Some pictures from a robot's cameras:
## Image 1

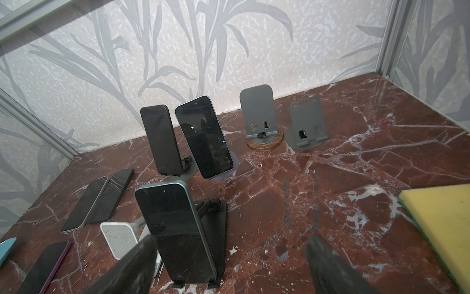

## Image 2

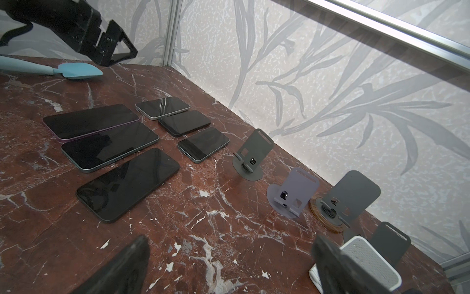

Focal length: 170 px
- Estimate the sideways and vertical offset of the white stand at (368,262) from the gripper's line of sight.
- Right 206 mm, down 160 mm.
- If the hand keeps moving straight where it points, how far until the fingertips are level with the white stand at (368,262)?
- 81 mm.
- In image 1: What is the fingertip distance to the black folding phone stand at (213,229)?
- 213 mm.
